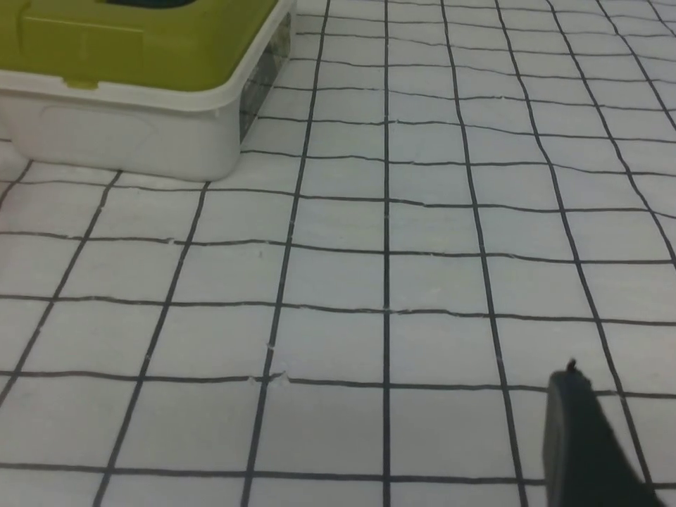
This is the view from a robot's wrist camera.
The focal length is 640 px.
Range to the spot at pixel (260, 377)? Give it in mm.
Approx. 333 mm.
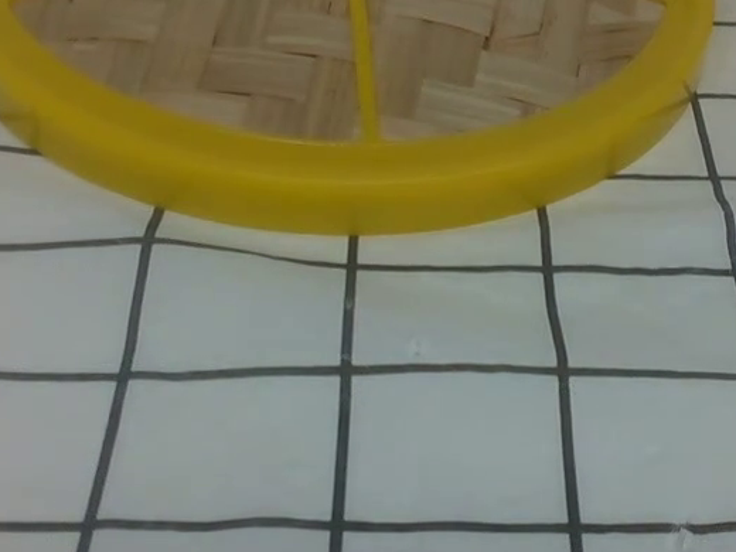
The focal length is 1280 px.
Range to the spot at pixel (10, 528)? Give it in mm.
Approx. 261 mm.
